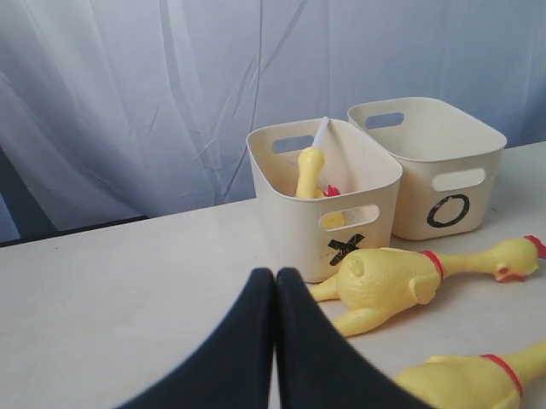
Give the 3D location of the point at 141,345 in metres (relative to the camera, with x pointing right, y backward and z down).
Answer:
(-0.156, -0.505, 0.191)

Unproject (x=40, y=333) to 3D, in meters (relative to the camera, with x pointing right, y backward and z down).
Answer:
(-0.289, -0.529, 0.185)

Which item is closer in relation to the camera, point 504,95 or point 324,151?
point 324,151

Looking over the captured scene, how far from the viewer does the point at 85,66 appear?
0.748 meters

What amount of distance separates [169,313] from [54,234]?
610 mm

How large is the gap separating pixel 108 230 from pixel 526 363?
0.613 meters

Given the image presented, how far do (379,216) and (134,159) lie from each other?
0.542 m

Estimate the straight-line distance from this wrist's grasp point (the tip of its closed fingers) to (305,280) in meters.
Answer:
0.465

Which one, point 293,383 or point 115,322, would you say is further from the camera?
point 115,322

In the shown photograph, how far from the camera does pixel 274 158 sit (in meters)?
0.723

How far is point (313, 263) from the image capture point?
549 millimetres

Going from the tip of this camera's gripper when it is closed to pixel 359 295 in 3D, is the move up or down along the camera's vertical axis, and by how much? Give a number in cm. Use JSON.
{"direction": "down", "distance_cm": 9.5}

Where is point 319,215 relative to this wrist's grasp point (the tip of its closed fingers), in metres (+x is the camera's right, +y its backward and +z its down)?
(0.055, -0.382, 0.004)

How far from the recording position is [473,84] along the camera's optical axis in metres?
0.936

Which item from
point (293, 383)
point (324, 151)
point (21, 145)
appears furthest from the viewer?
point (21, 145)

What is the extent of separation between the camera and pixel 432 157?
2.576 ft

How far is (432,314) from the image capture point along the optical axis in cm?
52.0

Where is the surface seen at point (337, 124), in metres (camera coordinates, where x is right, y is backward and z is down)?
(0.109, -0.701, -0.101)

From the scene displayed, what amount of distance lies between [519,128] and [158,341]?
95.3cm

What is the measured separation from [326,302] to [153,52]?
518 mm

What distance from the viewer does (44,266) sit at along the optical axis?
2.112 ft

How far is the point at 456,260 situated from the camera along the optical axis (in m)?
0.537

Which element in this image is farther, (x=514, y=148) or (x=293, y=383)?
(x=514, y=148)

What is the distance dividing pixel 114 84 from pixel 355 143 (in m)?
0.447

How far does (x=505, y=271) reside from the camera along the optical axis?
542 millimetres

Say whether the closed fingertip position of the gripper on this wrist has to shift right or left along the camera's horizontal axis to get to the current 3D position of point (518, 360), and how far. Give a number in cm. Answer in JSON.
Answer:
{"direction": "right", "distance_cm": 23.2}

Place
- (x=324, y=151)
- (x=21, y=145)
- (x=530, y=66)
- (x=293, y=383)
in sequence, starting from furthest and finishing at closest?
(x=530, y=66) > (x=21, y=145) > (x=324, y=151) > (x=293, y=383)
